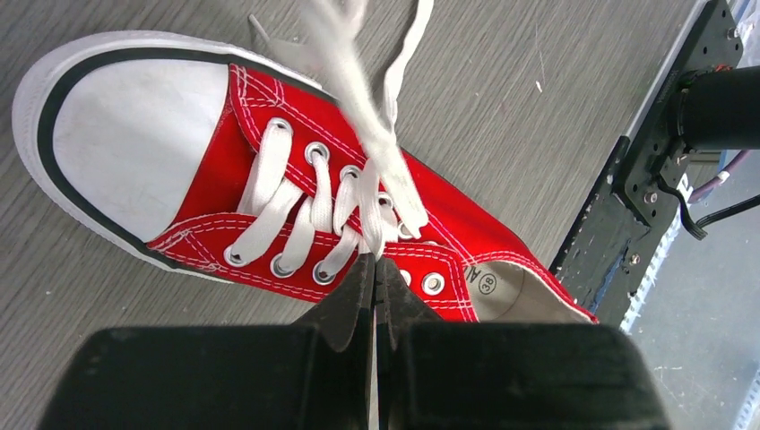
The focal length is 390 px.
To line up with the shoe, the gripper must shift left.
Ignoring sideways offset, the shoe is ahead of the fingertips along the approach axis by 1.7 centimeters.
